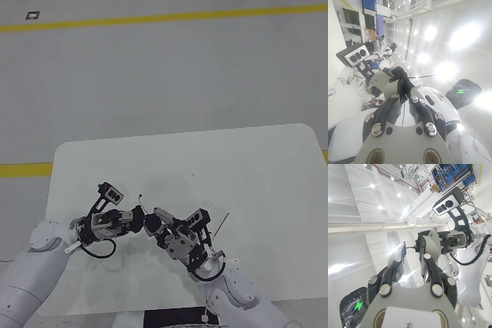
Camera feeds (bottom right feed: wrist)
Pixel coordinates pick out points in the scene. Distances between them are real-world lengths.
Query: Between pixel column 373, row 229 and pixel column 332, row 210, how far is it? Tell me briefly.
Result: Approximately 1.97 metres.
Query: What's the depth to pixel column 396, row 200? Answer in a sentence.
Result: It's about 5.51 metres away.
Query: If I'm looking through this camera, how far away is pixel column 375, row 283? Tell me briefly.
Result: 0.07 metres or so.
Query: depth from camera for pixel column 333, row 283
Answer in a sentence.
Result: Its depth is about 3.48 metres.
Query: 3 metres — is pixel column 336, row 270 closer than that to the camera? Reply YES or NO.
Result: NO
Query: Determine the distance from pixel column 396, row 200 to pixel column 336, row 270. Tell me briefly.
Result: Around 5.94 metres.
Query: What is the depth value of pixel column 373, row 229? Tell me briefly.
Result: Looks like 4.65 metres.
Query: Estimate, in the real 3D scene, the distance from pixel column 333, row 283 to pixel column 375, row 283. Answer in a sentence.
Result: It's about 5.17 metres.
